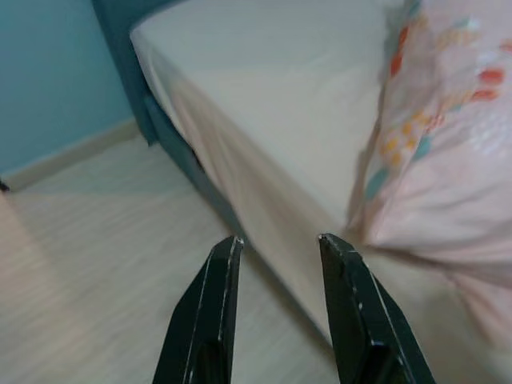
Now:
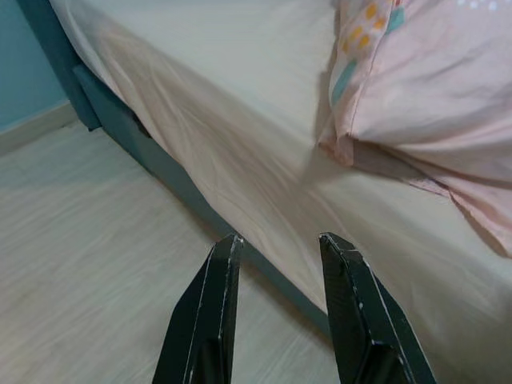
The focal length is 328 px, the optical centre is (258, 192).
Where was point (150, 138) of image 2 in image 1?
[204, 173]
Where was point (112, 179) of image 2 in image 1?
[166, 193]
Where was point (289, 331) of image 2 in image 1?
[308, 354]
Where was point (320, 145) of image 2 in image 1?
[350, 230]
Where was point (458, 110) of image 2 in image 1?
[463, 234]
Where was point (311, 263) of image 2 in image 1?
hidden
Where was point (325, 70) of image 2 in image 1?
[364, 149]
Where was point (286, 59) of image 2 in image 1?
[332, 135]
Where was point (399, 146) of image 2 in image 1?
[414, 253]
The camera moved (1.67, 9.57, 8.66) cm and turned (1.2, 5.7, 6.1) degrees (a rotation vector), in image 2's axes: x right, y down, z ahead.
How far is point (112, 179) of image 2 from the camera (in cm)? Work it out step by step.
Same point in image 1: (166, 193)
Lens distortion: small
With the camera's turn undone = (166, 193) rotated by (-1.2, -5.7, -6.1) degrees = (131, 212)
Parallax in y = 212 - 179 = 33 px
Pixels from centre = 212 - 192 = 20 px
Depth = (focal length · move down - pixels from centre · move ahead) / parallax = (328 · 9.57 - 20 · 8.66) / 33 = (3138.96 - 173.2) / 33 = 2965.76 / 33 = 89.9 cm
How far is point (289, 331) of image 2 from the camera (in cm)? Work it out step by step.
Same point in image 1: (308, 354)
Lens distortion: small
With the camera's turn undone = (308, 354) rotated by (-1.2, -5.7, -6.1) degrees = (293, 356)
Parallax in y = 356 - 331 = 25 px
Pixels from centre = 356 - 192 = 164 px
Depth = (focal length · move down - pixels from centre · move ahead) / parallax = (328 · 9.57 - 164 · 8.66) / 25 = (3138.96 - 1420.24) / 25 = 1718.72 / 25 = 68.7 cm
